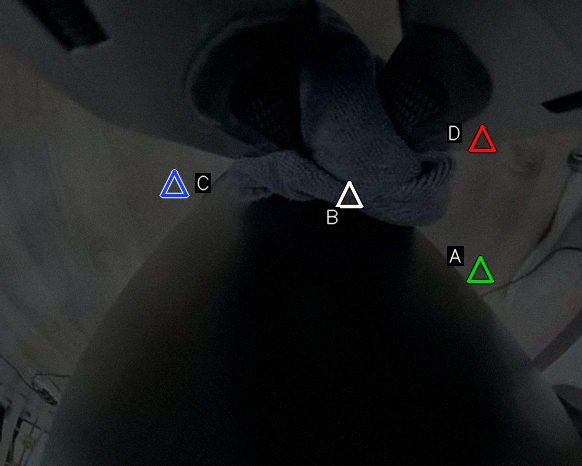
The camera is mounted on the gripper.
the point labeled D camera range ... 4.6 cm
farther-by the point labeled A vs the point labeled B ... 19.6 cm
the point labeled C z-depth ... 20.4 cm
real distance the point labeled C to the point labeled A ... 42.6 cm
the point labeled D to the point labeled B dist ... 4.3 cm
